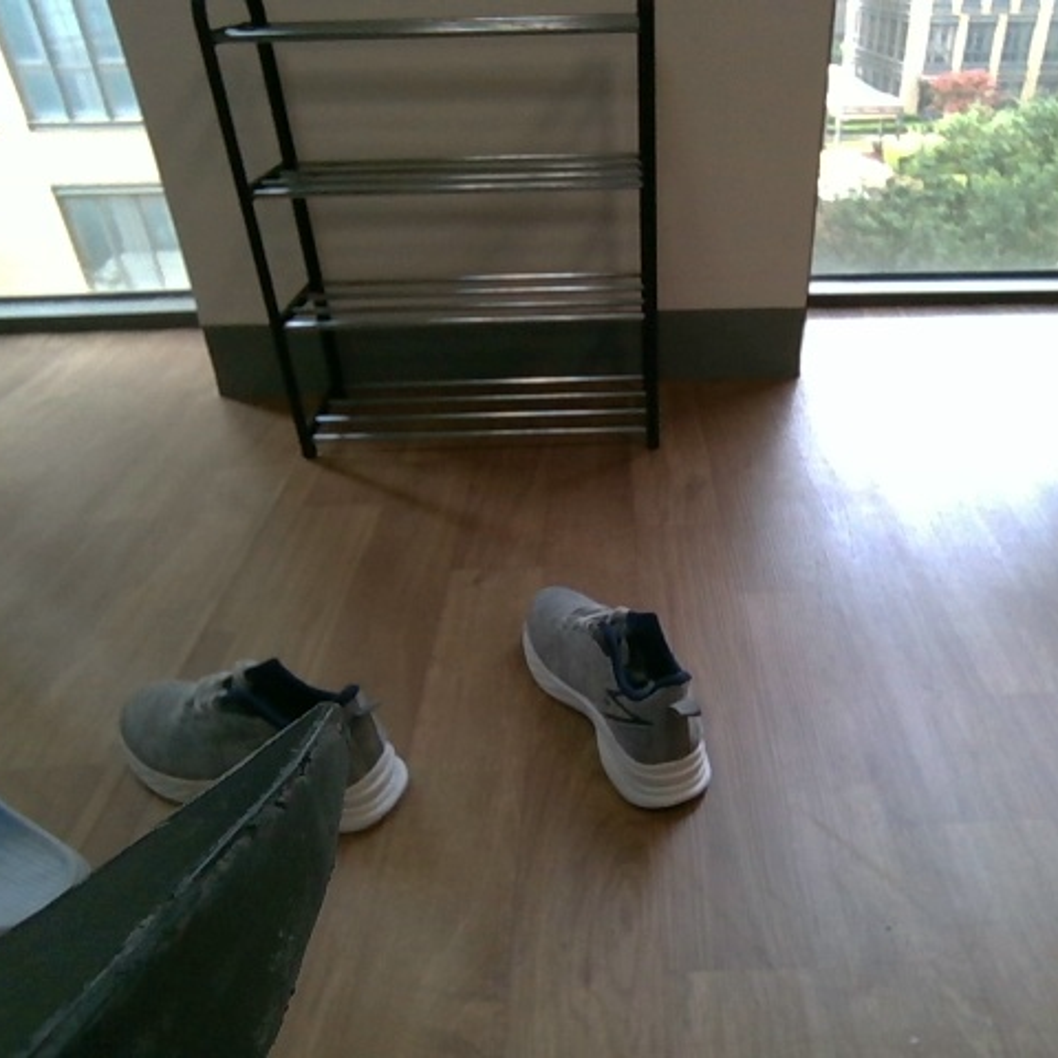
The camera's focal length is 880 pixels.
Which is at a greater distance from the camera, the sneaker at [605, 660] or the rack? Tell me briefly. Probably the rack.
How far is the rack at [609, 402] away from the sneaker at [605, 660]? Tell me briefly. It comes to 70.3 cm.
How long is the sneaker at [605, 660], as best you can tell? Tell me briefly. 22.4 cm.
